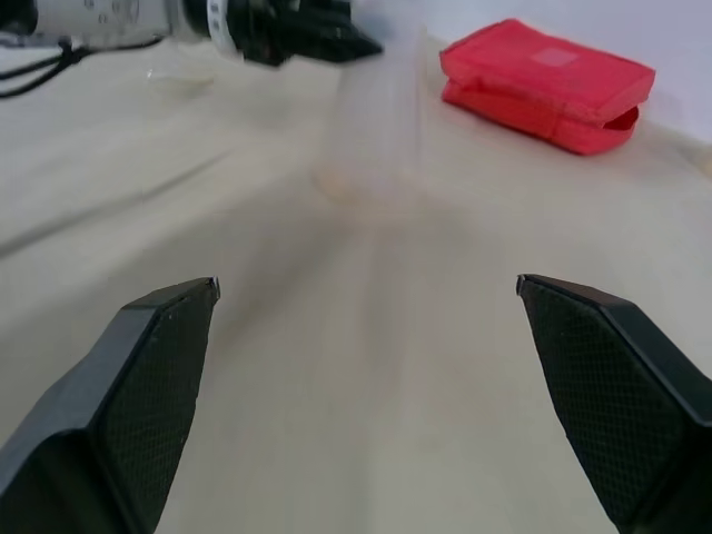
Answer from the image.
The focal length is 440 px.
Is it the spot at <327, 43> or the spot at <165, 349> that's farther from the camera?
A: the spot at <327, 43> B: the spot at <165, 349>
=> A
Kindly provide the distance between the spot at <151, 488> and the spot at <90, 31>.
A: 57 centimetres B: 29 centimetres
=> B
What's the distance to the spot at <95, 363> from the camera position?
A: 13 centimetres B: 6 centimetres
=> B
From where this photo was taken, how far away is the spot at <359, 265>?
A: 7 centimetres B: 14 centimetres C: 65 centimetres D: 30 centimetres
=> D
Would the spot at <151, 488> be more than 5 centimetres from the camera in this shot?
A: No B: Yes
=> B
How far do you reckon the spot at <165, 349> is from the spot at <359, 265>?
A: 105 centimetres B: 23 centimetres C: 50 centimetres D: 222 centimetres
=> B
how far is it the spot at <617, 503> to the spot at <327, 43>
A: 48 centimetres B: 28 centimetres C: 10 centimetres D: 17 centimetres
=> B
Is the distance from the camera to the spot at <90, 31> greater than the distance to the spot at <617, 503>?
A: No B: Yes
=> B
